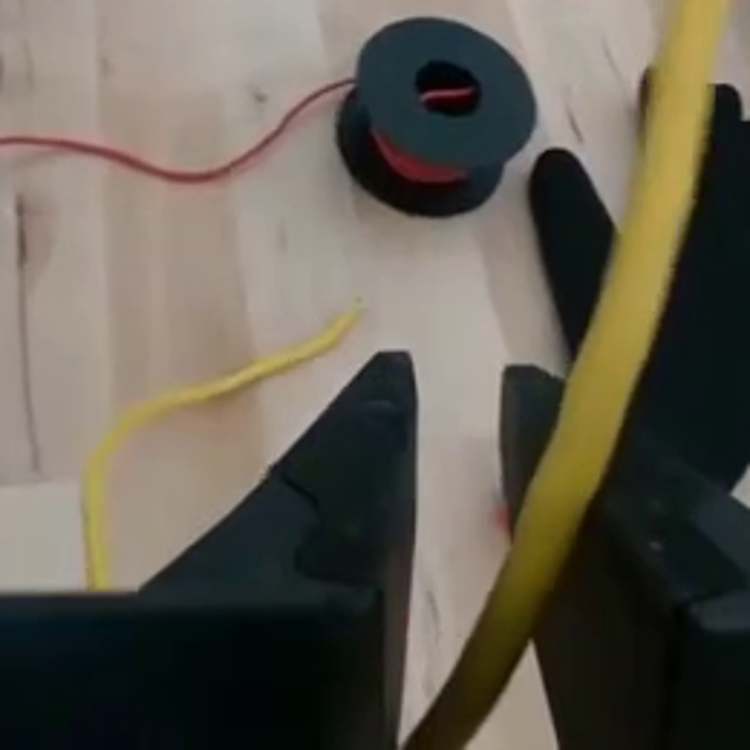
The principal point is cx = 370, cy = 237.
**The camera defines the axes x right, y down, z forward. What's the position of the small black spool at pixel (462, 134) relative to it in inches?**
[1.2, -1.4, 12.8]

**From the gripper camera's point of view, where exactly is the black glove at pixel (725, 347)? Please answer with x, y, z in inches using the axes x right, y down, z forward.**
[4.9, 1.5, 13.1]

